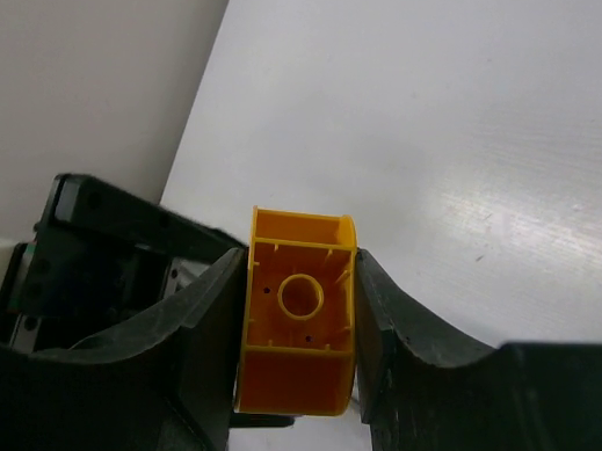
Is the spot at pixel (404,11) less than 1 m out from the lens?
yes
At what distance from the camera does the spot at pixel (232,253) appear in m?
0.138 m
Estimate how far the spot at pixel (404,11) lies from the spot at pixel (428,186) in the physical scene. (in m)
0.203 m
